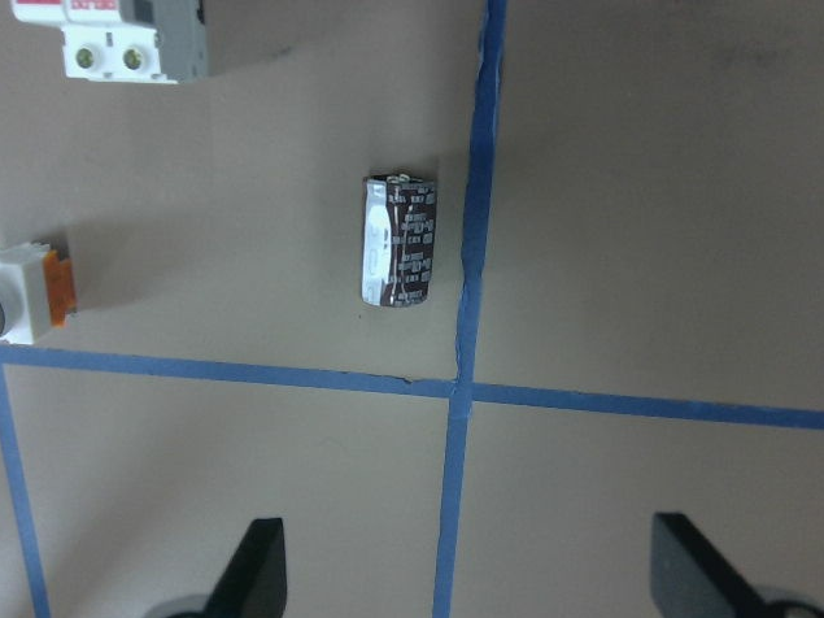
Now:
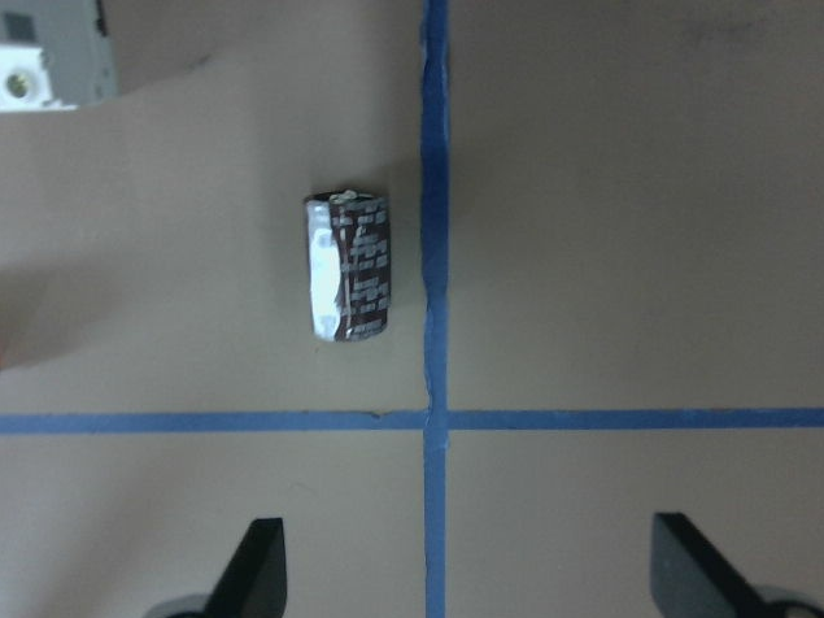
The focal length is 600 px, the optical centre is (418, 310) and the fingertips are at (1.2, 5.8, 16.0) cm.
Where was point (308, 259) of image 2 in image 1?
[363, 230]
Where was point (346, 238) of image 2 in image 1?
[399, 214]
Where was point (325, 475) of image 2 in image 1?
[354, 434]
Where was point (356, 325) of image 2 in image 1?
[399, 292]
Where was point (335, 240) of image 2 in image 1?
[388, 215]
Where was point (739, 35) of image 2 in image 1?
[765, 63]
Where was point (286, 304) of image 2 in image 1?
[337, 270]
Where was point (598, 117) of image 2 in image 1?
[633, 126]
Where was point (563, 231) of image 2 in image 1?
[593, 227]
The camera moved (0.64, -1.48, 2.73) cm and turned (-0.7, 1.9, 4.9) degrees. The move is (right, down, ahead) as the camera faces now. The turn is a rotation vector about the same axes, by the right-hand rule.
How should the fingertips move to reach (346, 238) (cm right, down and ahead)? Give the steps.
Same point in image 1: (399, 214)
Lens distortion: small
With the camera's turn undone = (399, 214) rotated by (0.7, -1.9, -4.9) degrees = (371, 209)
Disparity in y = 209 - 238 = -29 px
Pixels from centre = 209 - 310 = -101 px
Depth = (focal length × move down - pixels from centre × move ahead) / disparity = (600 × (-1.48) - (-101) × 2.73) / (-29) = (-888 - (-275.73)) / (-29) = -612.27 / (-29) = 21.1 cm
Right of the camera = (x - centre x) × depth / focal length = (346 - 418) × 21.1 / 600 = -2.5 cm
Down from the camera = (y - centre y) × depth / focal length = (238 - 310) × 21.1 / 600 = -2.5 cm
Offset = (right, down, depth) - fingertips = (-2.5, -2.5, 21.1) - (1.2, 5.8, 16.0) = (-3.7, -8.3, 5.1) cm
Between the fingers? no
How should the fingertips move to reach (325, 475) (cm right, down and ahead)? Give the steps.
Same point in image 1: (354, 434)
Lens distortion: small
With the camera's turn undone = (354, 434) rotated by (0.7, -1.9, -4.9) degrees = (345, 433)
Disparity in y = 433 - 475 = -42 px
Pixels from centre = 433 - 310 = 123 px
Depth = (focal length × move down - pixels from centre × move ahead) / disparity = (600 × (-1.48) - 123 × 2.73) / (-42) = (-888 - 335.79) / (-42) = -1223.79 / (-42) = 29.1 cm
Right of the camera = (x - centre x) × depth / focal length = (325 - 418) × 29.1 / 600 = -4.5 cm
Down from the camera = (y - centre y) × depth / focal length = (475 - 310) × 29.1 / 600 = 8.0 cm
Offset = (right, down, depth) - fingertips = (-4.5, 8.0, 29.1) - (1.2, 5.8, 16.0) = (-5.7, 2.2, 13.1) cm
Between the fingers? no
